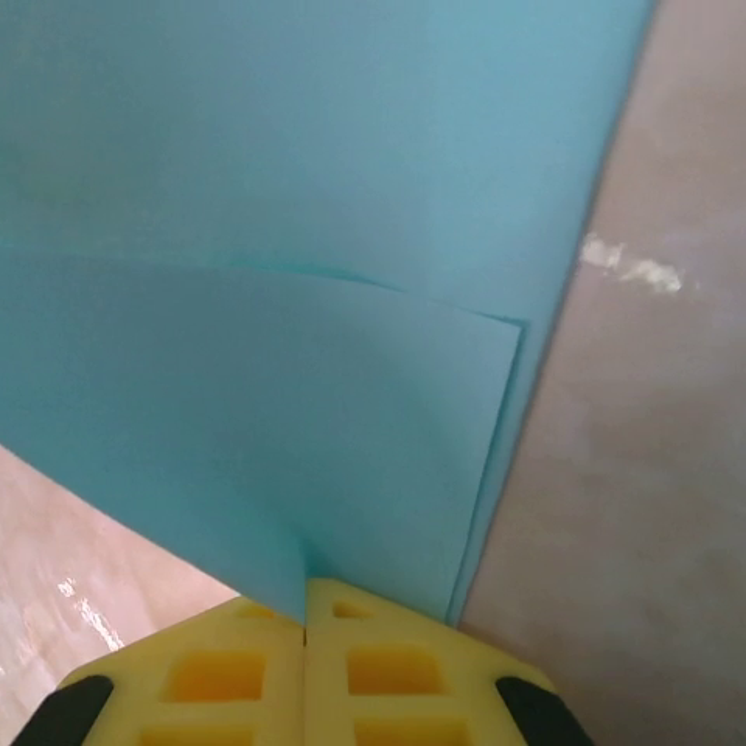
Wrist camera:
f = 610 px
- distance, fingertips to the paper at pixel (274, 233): 5.7cm.
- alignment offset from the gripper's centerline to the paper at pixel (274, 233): 0.5cm left, 5.3cm up.
